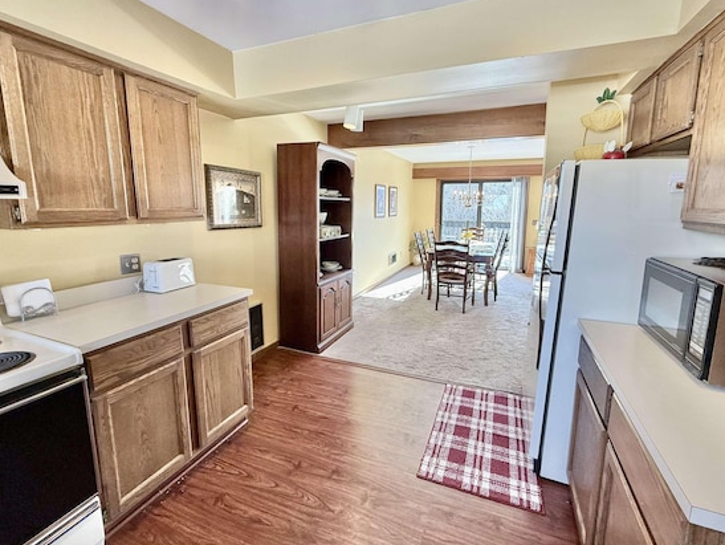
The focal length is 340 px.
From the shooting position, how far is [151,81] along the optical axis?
191 centimetres

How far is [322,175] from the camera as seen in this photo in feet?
13.2

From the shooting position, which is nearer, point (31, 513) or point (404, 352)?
point (31, 513)

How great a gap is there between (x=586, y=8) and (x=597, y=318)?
4.72 ft

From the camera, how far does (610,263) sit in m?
1.62

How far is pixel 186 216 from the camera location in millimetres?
2206

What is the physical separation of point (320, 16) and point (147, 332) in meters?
1.86

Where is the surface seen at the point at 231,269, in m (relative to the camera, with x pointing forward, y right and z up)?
(3.04, -1.15, 0.03)

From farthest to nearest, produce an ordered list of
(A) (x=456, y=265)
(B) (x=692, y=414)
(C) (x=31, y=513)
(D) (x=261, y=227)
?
(A) (x=456, y=265)
(D) (x=261, y=227)
(C) (x=31, y=513)
(B) (x=692, y=414)

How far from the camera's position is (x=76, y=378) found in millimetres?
1381

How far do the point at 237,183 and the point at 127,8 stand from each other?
1.39 metres

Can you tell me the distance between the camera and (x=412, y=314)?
4726mm

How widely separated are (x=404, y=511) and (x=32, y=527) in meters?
1.50

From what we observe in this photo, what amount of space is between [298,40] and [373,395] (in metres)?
2.56

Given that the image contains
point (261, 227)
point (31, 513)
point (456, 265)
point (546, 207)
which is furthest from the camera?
point (456, 265)

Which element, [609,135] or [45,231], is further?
[609,135]

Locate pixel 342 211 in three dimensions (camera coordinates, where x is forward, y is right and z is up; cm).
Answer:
(402, -23, 73)

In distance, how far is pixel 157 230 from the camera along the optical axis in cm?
234

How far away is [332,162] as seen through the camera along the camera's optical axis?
3.95m

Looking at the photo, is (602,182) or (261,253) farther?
(261,253)

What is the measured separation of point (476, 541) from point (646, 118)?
2354mm

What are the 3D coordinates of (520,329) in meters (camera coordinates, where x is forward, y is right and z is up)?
(4.15, 1.93, -0.68)

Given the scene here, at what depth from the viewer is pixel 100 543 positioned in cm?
154
